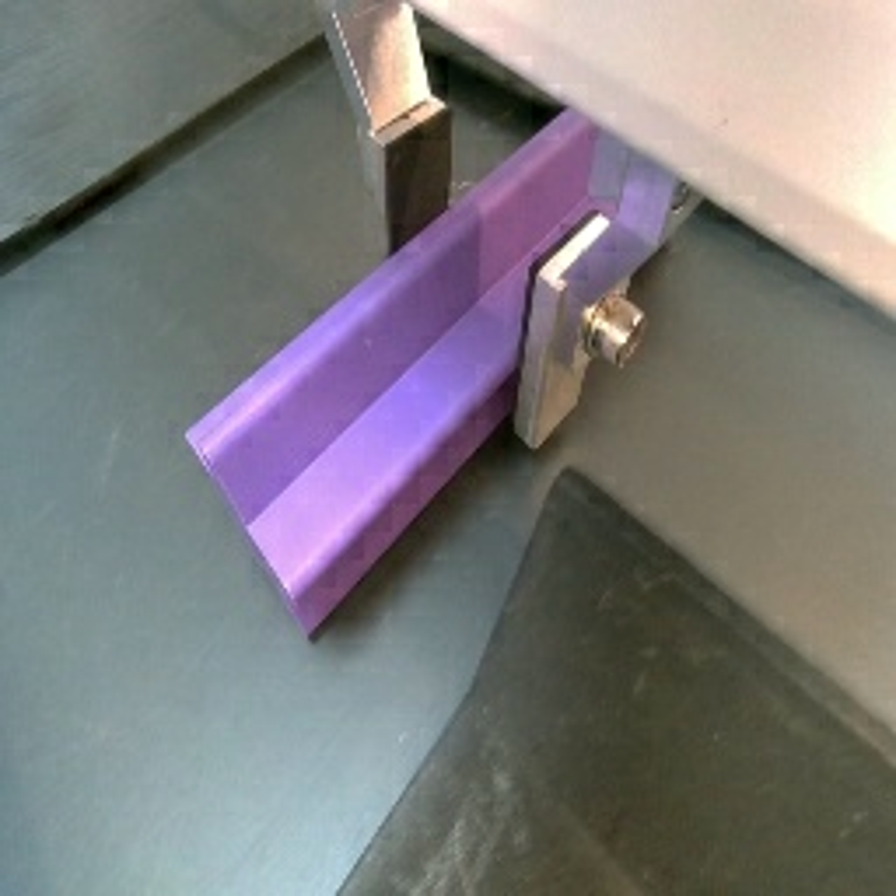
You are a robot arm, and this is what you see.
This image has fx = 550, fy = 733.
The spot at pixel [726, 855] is 0.018m above the table.
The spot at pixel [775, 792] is 0.027m above the table.
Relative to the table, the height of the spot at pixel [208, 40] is 0.021m.
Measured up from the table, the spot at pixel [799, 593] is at 0.000m.
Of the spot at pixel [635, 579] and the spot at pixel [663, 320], the spot at pixel [663, 320] is lower.
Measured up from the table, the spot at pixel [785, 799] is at 0.027m.
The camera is 0.118m above the table.
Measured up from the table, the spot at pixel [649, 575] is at 0.035m.
